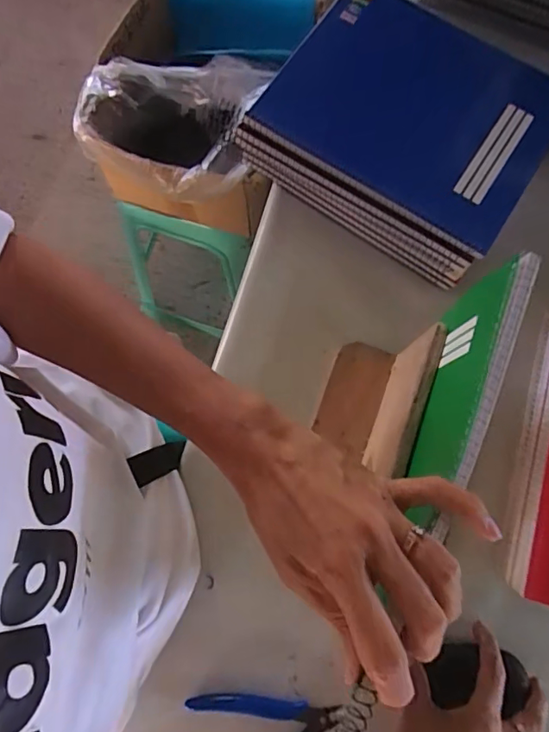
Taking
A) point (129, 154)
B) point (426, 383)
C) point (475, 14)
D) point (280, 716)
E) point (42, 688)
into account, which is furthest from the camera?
point (129, 154)

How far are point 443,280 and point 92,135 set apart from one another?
45.6cm

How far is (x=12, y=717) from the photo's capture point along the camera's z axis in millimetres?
205

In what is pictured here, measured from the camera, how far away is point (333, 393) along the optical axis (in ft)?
1.565

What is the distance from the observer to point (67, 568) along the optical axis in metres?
0.244

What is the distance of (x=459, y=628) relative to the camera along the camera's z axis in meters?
0.434

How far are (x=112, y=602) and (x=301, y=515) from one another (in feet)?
0.426

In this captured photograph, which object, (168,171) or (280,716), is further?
(168,171)

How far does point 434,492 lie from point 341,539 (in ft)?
0.174

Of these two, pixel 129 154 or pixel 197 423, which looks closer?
pixel 197 423

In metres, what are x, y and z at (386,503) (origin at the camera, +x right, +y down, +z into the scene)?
(0.057, 0.070, 0.264)

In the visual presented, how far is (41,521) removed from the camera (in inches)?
8.92

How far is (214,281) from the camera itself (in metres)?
1.312

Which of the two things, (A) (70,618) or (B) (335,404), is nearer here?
(A) (70,618)

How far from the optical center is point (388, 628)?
0.227m

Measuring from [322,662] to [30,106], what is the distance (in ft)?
4.925

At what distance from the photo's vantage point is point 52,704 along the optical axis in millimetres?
228

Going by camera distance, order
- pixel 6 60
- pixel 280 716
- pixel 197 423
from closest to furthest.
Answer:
pixel 197 423 → pixel 280 716 → pixel 6 60

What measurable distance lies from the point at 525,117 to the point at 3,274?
454 millimetres

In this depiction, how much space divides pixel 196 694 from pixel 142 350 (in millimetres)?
297

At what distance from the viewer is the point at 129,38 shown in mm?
661

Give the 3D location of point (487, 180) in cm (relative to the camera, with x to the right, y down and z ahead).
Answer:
(18.8, -16.4, 45.3)

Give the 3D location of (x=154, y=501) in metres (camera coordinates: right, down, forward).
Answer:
(-0.088, 0.099, 0.378)
